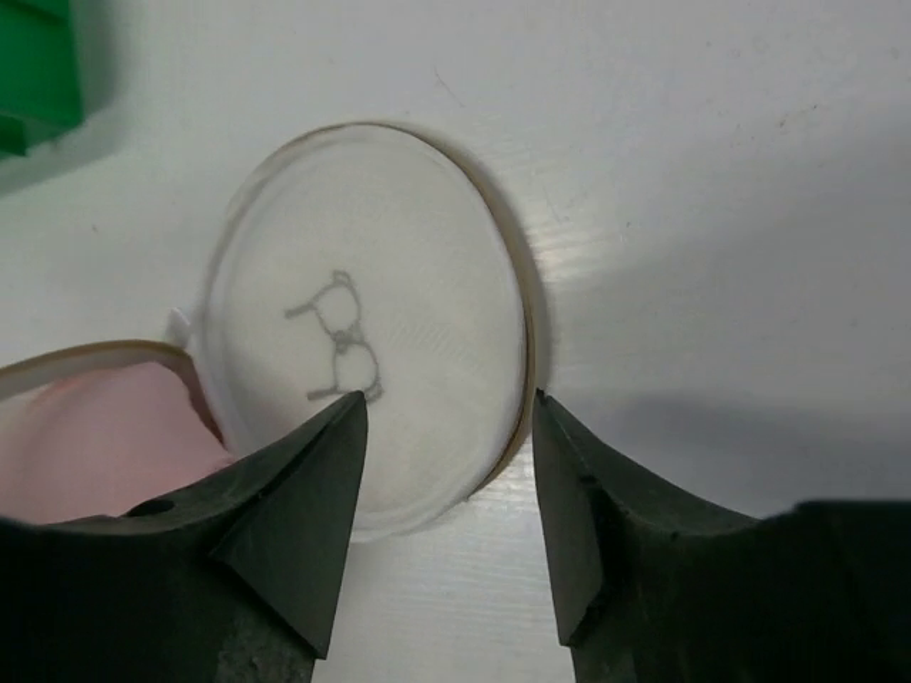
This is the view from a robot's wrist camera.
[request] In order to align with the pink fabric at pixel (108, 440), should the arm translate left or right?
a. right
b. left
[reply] b
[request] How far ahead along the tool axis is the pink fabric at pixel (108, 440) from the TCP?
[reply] 0.019 m
